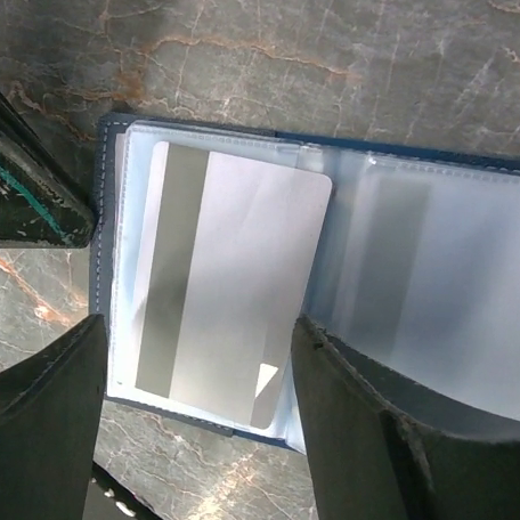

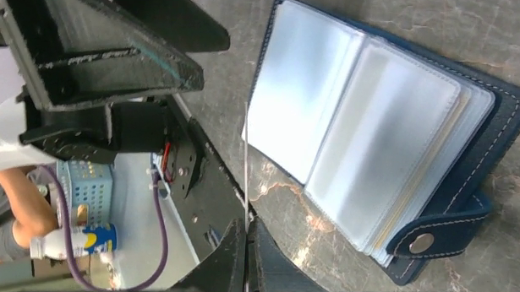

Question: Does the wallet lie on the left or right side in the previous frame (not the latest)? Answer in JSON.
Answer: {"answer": "right"}

